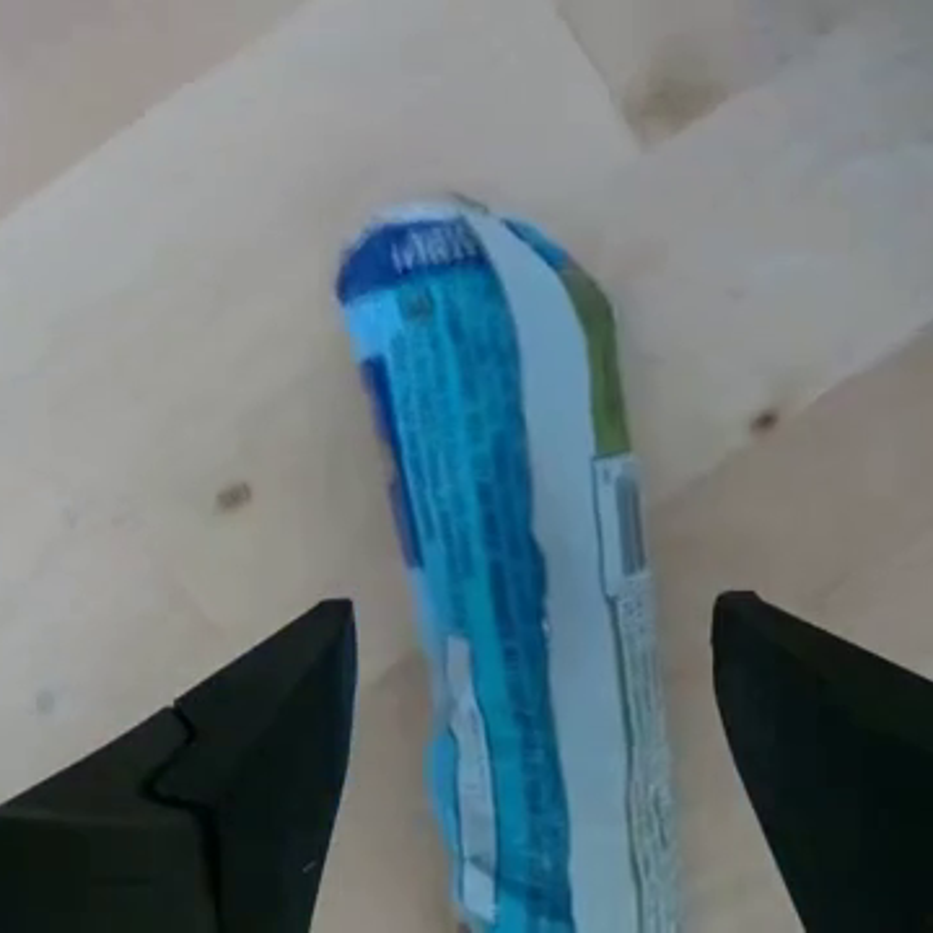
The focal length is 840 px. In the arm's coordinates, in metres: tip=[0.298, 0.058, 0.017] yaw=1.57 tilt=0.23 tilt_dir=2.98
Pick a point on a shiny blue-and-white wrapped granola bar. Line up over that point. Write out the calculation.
Shiny blue-and-white wrapped granola bar: at (501, 548)
Going straight down, the gripper lands at: (525, 615)
Gap right in the image ≈ -0.003 m
Gap up in the image ≈ 0.009 m
Image right, in the arm's axes = (cos(yaw), sin(yaw)) = (cos(1.57), sin(1.57)) = (0.001, 1.000)
Image up, in the arm's axes = (-sin(yaw), cos(yaw)) = (-1.000, 0.001)
Move = gap right · image right + gap up · image up = -0.003 · (0.001, 1.000) + 0.009 · (-1.000, 0.001) = (-0.009, -0.003) m
Target = tip + move = (0.298, 0.058) + (-0.009, -0.003) = (0.289, 0.055) m
Distance to move = √((-0.009)² + (-0.003)²) = 0.009 m
Lined up before the move (within 0.02 m)? 0.009 < 0.02, so yes
